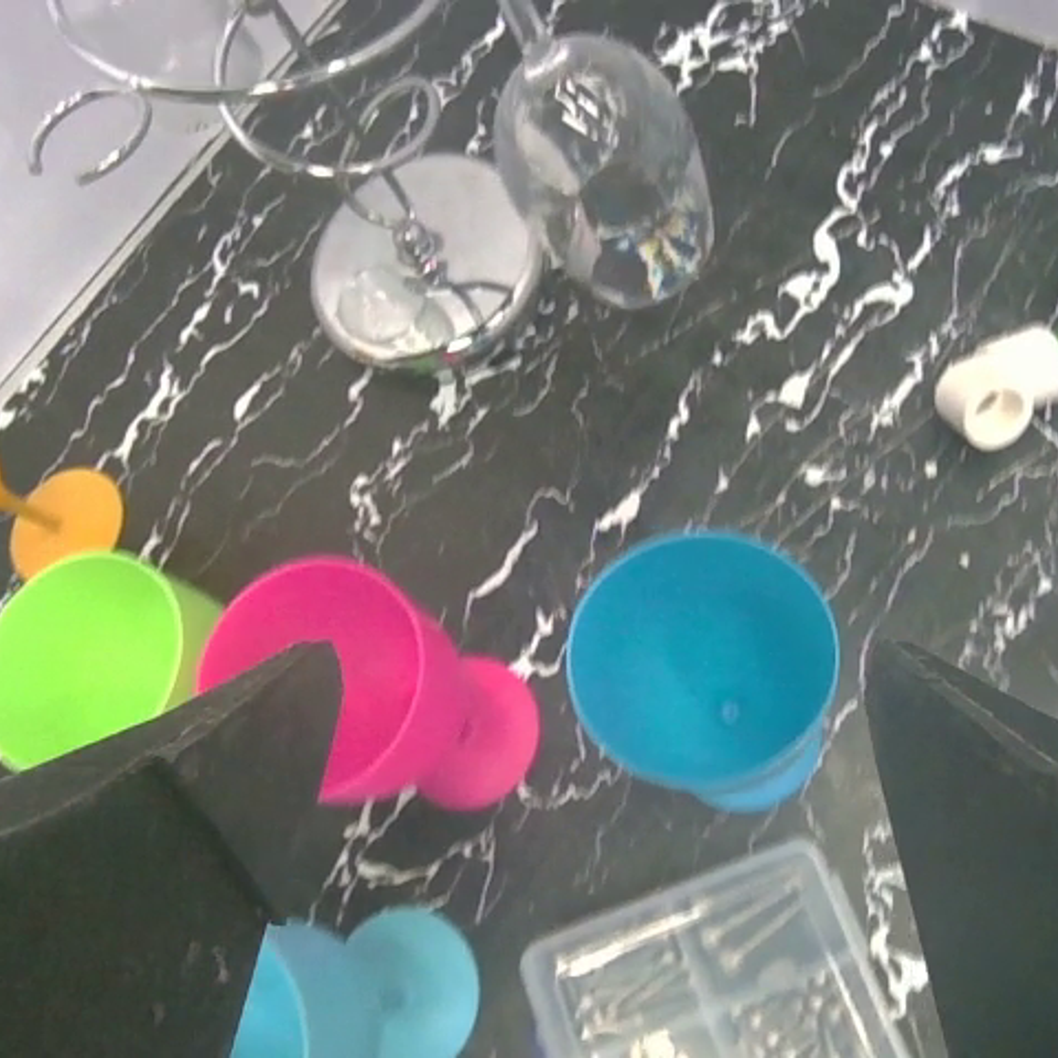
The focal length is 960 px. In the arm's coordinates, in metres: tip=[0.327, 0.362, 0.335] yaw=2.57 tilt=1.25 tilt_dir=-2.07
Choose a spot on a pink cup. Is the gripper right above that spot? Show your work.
Pink cup: pixel (437, 715)
Spot straight below the gripper: (706, 781)
Error right in the picture ≈ -0.094 m
Error up in the picture ≈ 0.028 m
Picture right, in the arm's axes = (cos(yaw), sin(yaw)) = (cos(2.57), sin(2.57)) = (-0.841, 0.541)
Picture up, in the arm's axes = (-sin(yaw), cos(yaw)) = (-0.541, -0.841)
Move = error right × picture right + error up × picture up = -0.094 × (-0.841, 0.541) + 0.028 × (-0.541, -0.841) = (0.064, -0.074) m
New position = tip + move = (0.327, 0.362) + (0.064, -0.074) = (0.391, 0.288) m
Distance to move = √(0.064² + (-0.074)²) = 0.098 m
Lined up (within 0.02 m)? 0.098 ≥ 0.02, so no
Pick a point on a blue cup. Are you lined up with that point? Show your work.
Blue cup: pixel (704, 629)
Spot straight below the gripper: (706, 781)
Error right in the picture ≈ -0.004 m
Error up in the picture ≈ 0.065 m
Picture right, in the arm's axes = (cos(yaw), sin(yaw)) = (cos(2.57), sin(2.57)) = (-0.841, 0.541)
Picture up, in the arm's axes = (-sin(yaw), cos(yaw)) = (-0.541, -0.841)
Move = error right × picture right + error up × picture up = -0.004 × (-0.841, 0.541) + 0.065 × (-0.541, -0.841) = (-0.032, -0.057) m
New position = tip + move = (0.327, 0.362) + (-0.032, -0.057) = (0.295, 0.305) m
Distance to move = √((-0.032)² + (-0.057)²) = 0.065 m
Lined up (within 0.02 m)? 0.065 ≥ 0.02, so no
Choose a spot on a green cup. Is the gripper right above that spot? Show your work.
Green cup: pixel (93, 644)
Spot straight below the gripper: (706, 781)
Error right in the picture ≈ -0.240 m
Error up in the picture ≈ 0.063 m
Picture right, in the arm's axes = (cos(yaw), sin(yaw)) = (cos(2.57), sin(2.57)) = (-0.841, 0.541)
Picture up, in the arm's axes = (-sin(yaw), cos(yaw)) = (-0.541, -0.841)
Move = error right × picture right + error up × picture up = -0.240 × (-0.841, 0.541) + 0.063 × (-0.541, -0.841) = (0.168, -0.183) m
New position = tip + move = (0.327, 0.362) + (0.168, -0.183) = (0.495, 0.179) m
Distance to move = √(0.168² + (-0.183)²) = 0.248 m
Lined up (within 0.02 m)? 0.248 ≥ 0.02, so no
